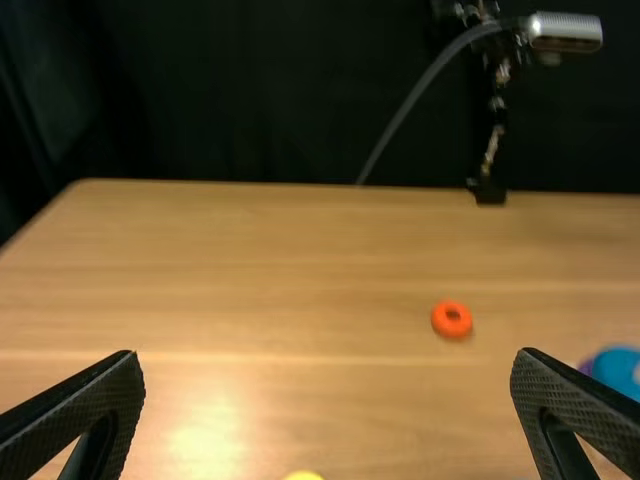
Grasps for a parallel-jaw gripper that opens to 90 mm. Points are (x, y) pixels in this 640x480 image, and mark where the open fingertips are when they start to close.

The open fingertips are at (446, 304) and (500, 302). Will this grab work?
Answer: No

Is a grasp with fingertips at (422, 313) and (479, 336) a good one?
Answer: Yes

